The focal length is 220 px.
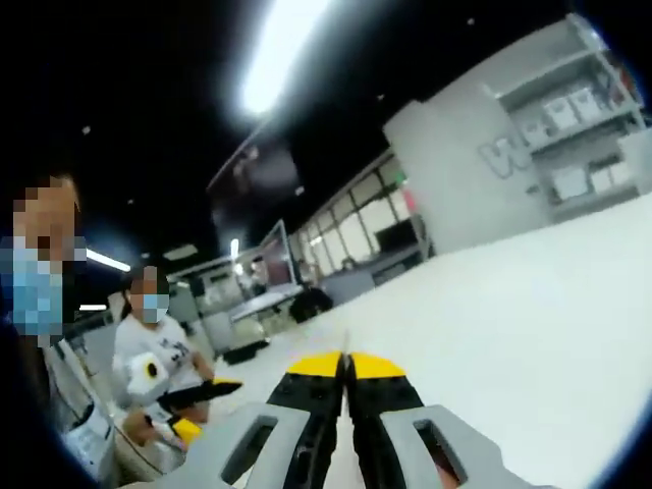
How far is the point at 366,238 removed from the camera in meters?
4.484

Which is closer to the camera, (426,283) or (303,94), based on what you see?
(426,283)

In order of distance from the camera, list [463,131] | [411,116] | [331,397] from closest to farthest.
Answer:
[331,397] → [463,131] → [411,116]

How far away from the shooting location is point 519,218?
1.704m

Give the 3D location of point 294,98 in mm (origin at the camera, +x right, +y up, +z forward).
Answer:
(-511, 1804, 2010)

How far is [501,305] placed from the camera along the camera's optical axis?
313 mm

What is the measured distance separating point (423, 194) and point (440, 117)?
3.602 feet

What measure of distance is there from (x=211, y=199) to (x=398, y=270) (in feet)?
7.374

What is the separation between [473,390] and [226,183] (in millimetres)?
1073

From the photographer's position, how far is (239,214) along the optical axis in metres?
0.849

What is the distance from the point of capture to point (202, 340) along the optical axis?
3.203m

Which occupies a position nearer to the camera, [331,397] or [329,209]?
[331,397]

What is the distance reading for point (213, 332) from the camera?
10.279 feet

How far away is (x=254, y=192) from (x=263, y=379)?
26.26 inches

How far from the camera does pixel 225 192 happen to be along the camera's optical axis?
87.8 cm

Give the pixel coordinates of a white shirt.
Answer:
[148, 346]

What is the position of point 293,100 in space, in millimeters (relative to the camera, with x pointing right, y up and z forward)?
(-527, 1795, 2038)

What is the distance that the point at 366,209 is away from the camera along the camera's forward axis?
14.065 ft
